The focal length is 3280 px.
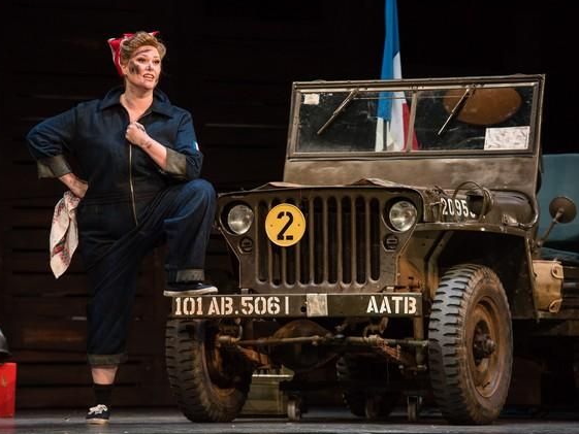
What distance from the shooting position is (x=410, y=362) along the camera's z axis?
48.5 feet

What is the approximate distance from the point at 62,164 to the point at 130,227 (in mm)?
472

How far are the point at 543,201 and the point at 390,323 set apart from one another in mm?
3777

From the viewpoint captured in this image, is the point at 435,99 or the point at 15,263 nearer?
the point at 435,99

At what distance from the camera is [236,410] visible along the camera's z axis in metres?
15.7

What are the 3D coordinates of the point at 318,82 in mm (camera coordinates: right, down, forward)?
(157, -727, 17743)

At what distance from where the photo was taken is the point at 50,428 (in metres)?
14.8

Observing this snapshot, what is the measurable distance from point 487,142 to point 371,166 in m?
0.62

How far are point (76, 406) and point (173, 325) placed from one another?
8.82 meters

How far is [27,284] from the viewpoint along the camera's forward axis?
78.6 feet

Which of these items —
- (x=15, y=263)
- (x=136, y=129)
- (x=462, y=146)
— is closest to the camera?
(x=136, y=129)

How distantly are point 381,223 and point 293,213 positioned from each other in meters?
0.47

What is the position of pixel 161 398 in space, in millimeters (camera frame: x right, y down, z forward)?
(-943, 1338, 24130)

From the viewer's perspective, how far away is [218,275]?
51.5ft

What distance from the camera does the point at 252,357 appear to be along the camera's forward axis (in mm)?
15213

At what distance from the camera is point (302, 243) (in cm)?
1505

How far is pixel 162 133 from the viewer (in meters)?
14.7

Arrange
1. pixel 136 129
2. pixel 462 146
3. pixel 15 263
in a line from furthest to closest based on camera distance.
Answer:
pixel 15 263 → pixel 462 146 → pixel 136 129

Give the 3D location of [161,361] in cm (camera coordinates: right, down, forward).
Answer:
(-95, 107, 2436)

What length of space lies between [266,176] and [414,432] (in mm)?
11812

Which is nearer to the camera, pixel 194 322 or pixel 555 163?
pixel 194 322

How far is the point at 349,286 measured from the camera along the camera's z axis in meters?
14.8

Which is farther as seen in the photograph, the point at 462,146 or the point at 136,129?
the point at 462,146
